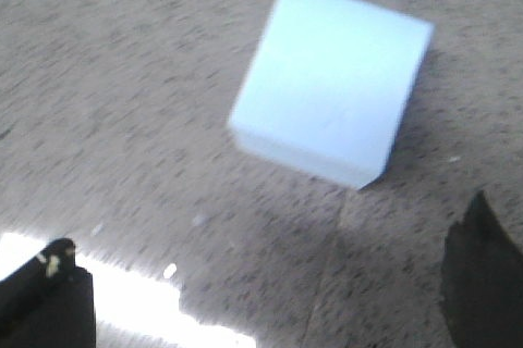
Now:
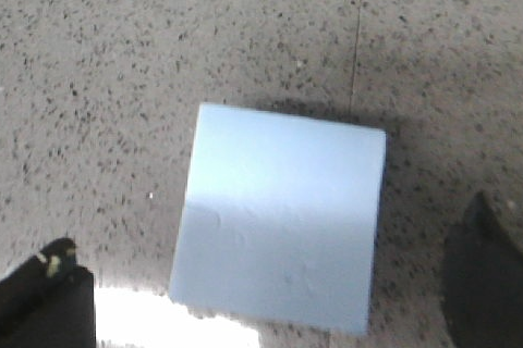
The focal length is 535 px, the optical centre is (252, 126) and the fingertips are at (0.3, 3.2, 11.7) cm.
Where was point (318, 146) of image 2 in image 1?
[374, 27]
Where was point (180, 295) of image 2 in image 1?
[242, 115]
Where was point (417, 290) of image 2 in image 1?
[423, 191]
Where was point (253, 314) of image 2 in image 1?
[291, 146]
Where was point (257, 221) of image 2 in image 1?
[311, 76]
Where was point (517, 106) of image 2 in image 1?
out of view
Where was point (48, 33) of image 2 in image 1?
out of view
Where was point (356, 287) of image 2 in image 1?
[380, 140]
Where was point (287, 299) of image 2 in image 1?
[322, 135]
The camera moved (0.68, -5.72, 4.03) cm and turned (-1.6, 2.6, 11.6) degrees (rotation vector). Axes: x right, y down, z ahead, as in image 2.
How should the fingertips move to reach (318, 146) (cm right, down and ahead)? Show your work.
Match in image 1: (374, 27)
Lens distortion: small
Without the rotation = (374, 27) rotated by (1.6, -2.6, -11.6) degrees = (326, -8)
Shift in y = -8 - 146 = -154 px
Pixels from centre = -8 - 126 = -134 px
Depth = (focal length * move down - pixels from centre * move ahead) / shift = (535 * (-5.72) - (-134) * 4.03) / (-154) = (-3060.2 - (-540.02)) / (-154) = -2520.18 / (-154) = 16.4 cm
Right of the camera = (x - centre x) * depth / focal length = (318 - 252) * 16.4 / 535 = 2.0 cm
Down from the camera = (y - centre y) * depth / focal length = (146 - 126) * 16.4 / 535 = 0.6 cm
From the fingertips = (right, down, depth) - fingertips = (2.0, 0.6, 16.4) - (0.3, 3.2, 11.7) = (1.7, -2.6, 4.7) cm
Between the fingers? no
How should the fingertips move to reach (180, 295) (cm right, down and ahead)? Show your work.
Match in image 1: (242, 115)
Lens distortion: small
Without the rotation = (242, 115) rotated by (1.6, -2.6, -11.6) degrees = (214, 105)
Shift in y = 105 - 295 = -190 px
Pixels from centre = 105 - 126 = -21 px
Depth = (focal length * move down - pixels from centre * move ahead) / shift = (535 * (-5.72) - (-21) * 4.03) / (-190) = (-3060.2 - (-84.63)) / (-190) = -2975.57 / (-190) = 15.7 cm
Right of the camera = (x - centre x) * depth / focal length = (180 - 252) * 15.7 / 535 = -2.1 cm
Down from the camera = (y - centre y) * depth / focal length = (295 - 126) * 15.7 / 535 = 5.0 cm
From the fingertips = (right, down, depth) - fingertips = (-2.1, 5.0, 15.7) - (0.3, 3.2, 11.7) = (-2.4, 1.8, 4.0) cm
Between the fingers? no
